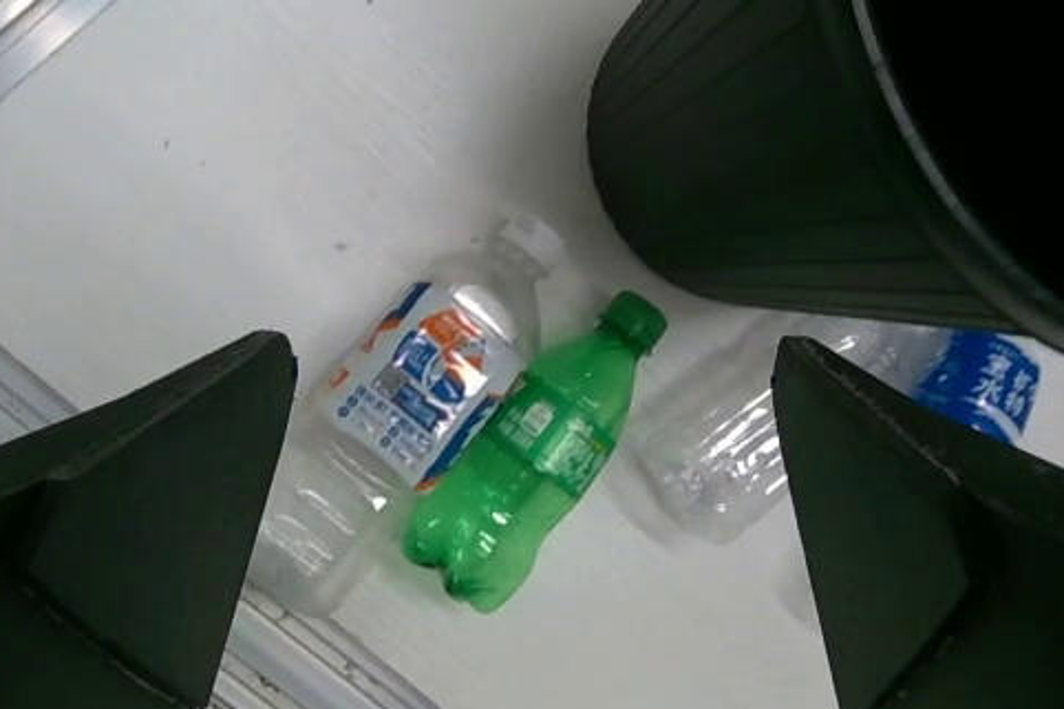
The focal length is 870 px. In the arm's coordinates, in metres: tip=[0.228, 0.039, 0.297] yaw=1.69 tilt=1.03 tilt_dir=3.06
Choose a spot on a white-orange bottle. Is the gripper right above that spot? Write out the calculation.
White-orange bottle: at (422, 392)
Spot straight below the gripper: (380, 354)
Offset right in the image ≈ 0.017 m
Offset up in the image ≈ -0.016 m
Image right, in the arm's axes = (cos(yaw), sin(yaw)) = (cos(1.69), sin(1.69)) = (-0.119, 0.993)
Image up, in the arm's axes = (-sin(yaw), cos(yaw)) = (-0.993, -0.119)
Move = offset right * image right + offset up * image up = 0.017 * (-0.119, 0.993) + (-0.016) * (-0.993, -0.119) = (0.014, 0.019) m
Target = tip + move = (0.228, 0.039) + (0.014, 0.019) = (0.242, 0.058) m
Length of the move = sqrt(0.014^2 + 0.019^2) = 0.024 m
Lined up (within 0.02 m)? 0.024 >= 0.02, so no
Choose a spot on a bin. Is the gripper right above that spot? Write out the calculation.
Bin: at (751, 138)
Spot straight below the gripper: (380, 354)
Offset right in the image ≈ 0.100 m
Offset up in the image ≈ 0.068 m
Image right, in the arm's axes = (cos(yaw), sin(yaw)) = (cos(1.69), sin(1.69)) = (-0.119, 0.993)
Image up, in the arm's axes = (-sin(yaw), cos(yaw)) = (-0.993, -0.119)
Move = offset right * image right + offset up * image up = 0.100 * (-0.119, 0.993) + 0.068 * (-0.993, -0.119) = (-0.079, 0.091) m
Target = tip + move = (0.228, 0.039) + (-0.079, 0.091) = (0.149, 0.130) m
Length of the move = sqrt((-0.079)^2 + 0.091^2) = 0.121 m
Lined up (within 0.02 m)? 0.121 >= 0.02, so no
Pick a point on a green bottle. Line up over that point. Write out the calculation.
Green bottle: at (533, 458)
Spot straight below the gripper: (380, 354)
Offset right in the image ≈ 0.068 m
Offset up in the image ≈ -0.045 m
Image right, in the arm's axes = (cos(yaw), sin(yaw)) = (cos(1.69), sin(1.69)) = (-0.119, 0.993)
Image up, in the arm's axes = (-sin(yaw), cos(yaw)) = (-0.993, -0.119)
Move = offset right * image right + offset up * image up = 0.068 * (-0.119, 0.993) + (-0.045) * (-0.993, -0.119) = (0.037, 0.073) m
Target = tip + move = (0.228, 0.039) + (0.037, 0.073) = (0.265, 0.112) m
Length of the move = sqrt(0.037^2 + 0.073^2) = 0.082 m
Lined up before moving (within 0.02 m)? 0.082 >= 0.02, so no
